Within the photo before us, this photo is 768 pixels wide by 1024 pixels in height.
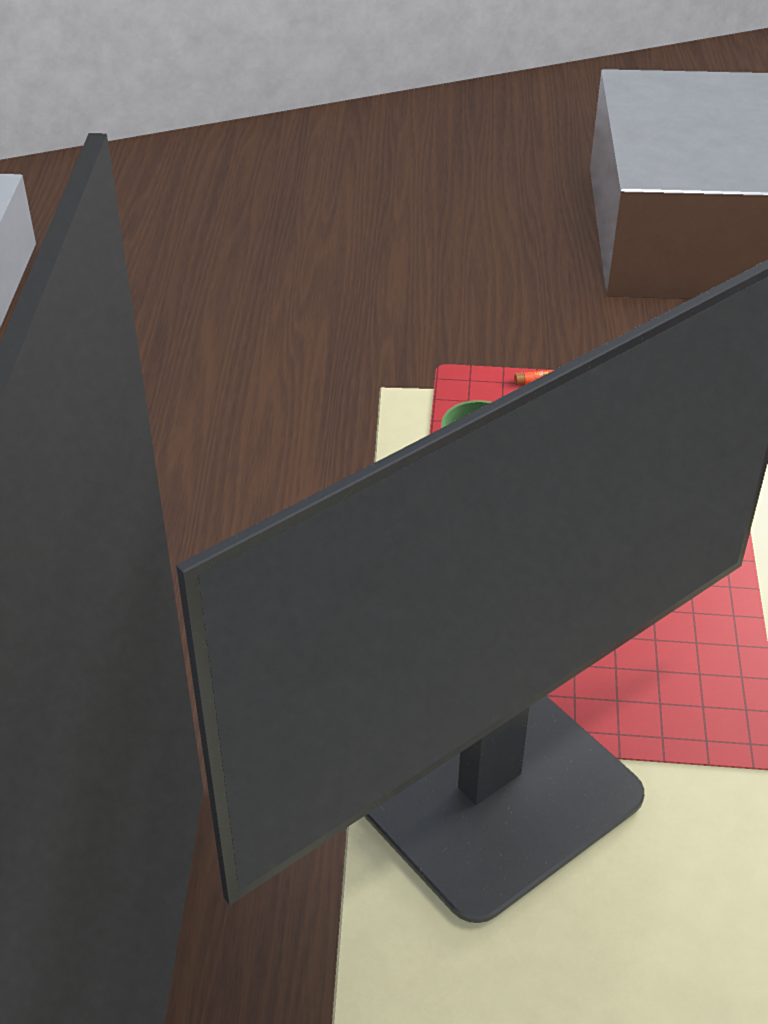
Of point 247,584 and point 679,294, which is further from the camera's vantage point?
point 679,294

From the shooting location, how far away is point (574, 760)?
1.260 m

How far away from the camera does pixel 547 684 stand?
1.157m

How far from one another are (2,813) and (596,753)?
21.02 inches

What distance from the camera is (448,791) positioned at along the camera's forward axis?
1.234 meters

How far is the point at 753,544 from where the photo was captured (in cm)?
148.6

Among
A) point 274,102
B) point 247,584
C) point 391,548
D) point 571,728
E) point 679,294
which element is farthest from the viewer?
point 274,102

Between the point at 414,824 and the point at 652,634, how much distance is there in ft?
1.111

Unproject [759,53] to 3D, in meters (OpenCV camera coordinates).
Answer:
(1.200, -1.465, 4.377)

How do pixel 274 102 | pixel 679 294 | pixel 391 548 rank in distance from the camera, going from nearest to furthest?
pixel 391 548, pixel 679 294, pixel 274 102

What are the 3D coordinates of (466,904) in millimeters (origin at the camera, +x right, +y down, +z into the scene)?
(69, 330, 1151)

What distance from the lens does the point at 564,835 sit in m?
1.201

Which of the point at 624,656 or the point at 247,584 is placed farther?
the point at 624,656

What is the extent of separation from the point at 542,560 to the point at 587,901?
32.8 centimetres

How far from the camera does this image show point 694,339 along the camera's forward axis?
998mm

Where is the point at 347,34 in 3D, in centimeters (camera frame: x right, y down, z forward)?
(-10.7, -139.3, 399.7)

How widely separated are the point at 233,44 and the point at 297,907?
263.3 cm

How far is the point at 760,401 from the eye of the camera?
112.0 centimetres

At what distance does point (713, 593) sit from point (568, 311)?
1.985 metres

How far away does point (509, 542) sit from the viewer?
98.9cm

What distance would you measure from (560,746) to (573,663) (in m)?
0.137

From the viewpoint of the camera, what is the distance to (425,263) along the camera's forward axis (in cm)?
348.0

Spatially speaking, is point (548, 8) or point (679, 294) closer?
point (679, 294)
